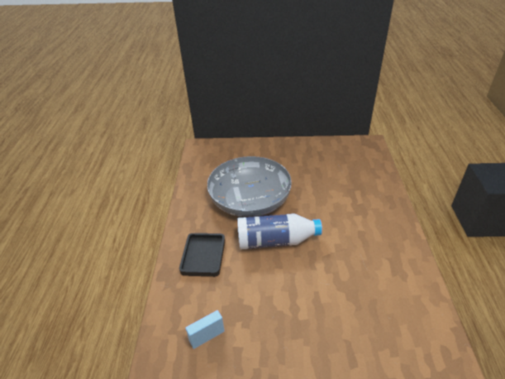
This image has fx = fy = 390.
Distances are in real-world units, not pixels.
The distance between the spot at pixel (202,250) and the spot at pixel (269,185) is 22.4 centimeters.
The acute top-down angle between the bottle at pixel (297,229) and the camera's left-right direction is 4°.
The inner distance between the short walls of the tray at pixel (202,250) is 8.4 centimeters.
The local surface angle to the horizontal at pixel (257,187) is 0°.
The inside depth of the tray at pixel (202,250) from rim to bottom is 0.9 centimeters.
